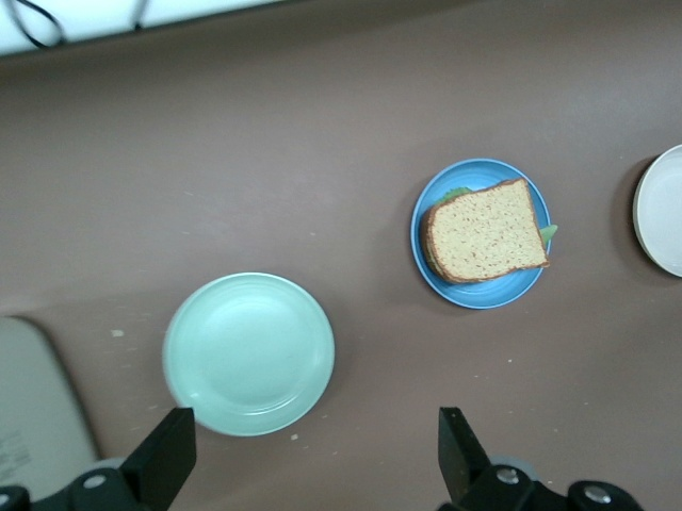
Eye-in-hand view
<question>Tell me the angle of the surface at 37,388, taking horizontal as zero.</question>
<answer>89°</answer>
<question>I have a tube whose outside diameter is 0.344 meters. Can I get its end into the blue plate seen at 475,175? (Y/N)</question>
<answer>N</answer>
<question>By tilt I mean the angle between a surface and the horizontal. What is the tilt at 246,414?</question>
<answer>24°</answer>
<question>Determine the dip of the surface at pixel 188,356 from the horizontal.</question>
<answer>19°</answer>
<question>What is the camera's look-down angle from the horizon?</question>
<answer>81°</answer>
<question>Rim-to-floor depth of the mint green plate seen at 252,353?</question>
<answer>0.017 meters</answer>
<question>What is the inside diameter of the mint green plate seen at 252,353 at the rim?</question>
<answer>0.188 meters</answer>
